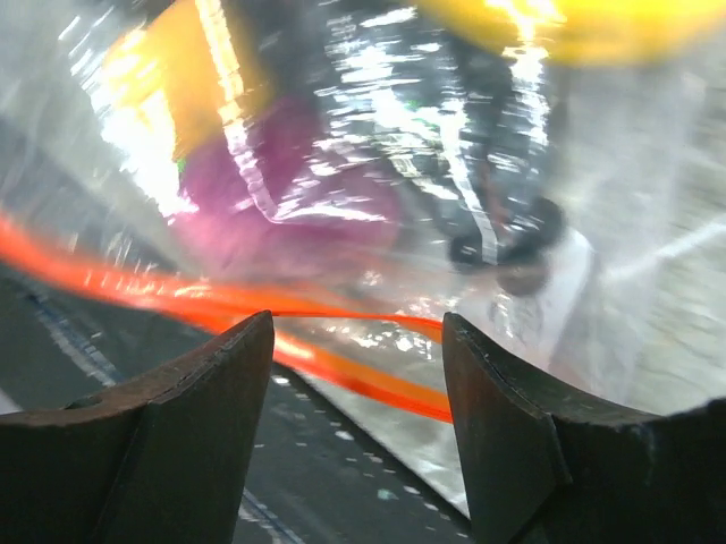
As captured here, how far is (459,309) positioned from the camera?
0.186m

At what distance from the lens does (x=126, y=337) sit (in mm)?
225

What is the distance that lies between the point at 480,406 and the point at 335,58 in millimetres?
156

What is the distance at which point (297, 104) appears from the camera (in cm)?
19.5

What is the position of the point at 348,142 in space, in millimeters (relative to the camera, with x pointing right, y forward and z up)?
(-10, 191, 55)

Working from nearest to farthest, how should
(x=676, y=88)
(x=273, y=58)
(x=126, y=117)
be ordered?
(x=676, y=88) < (x=273, y=58) < (x=126, y=117)

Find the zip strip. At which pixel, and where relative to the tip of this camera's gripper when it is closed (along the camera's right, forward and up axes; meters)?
[170, 299], offset (-0.092, 0.065, 0.004)

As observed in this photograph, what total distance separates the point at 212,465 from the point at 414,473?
0.412ft

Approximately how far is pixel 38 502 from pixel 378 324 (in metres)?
0.150

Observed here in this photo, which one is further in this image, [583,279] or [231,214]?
[231,214]

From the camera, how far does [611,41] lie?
163 millimetres

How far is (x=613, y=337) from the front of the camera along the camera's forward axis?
0.566 feet

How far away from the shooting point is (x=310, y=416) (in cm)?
20.6

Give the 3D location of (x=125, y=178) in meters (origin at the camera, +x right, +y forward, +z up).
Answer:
(-0.122, 0.220, 0.045)

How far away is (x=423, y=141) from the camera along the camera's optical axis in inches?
7.21

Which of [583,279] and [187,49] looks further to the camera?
[187,49]

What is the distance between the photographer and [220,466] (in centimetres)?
9.9

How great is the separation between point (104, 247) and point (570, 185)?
0.220 metres
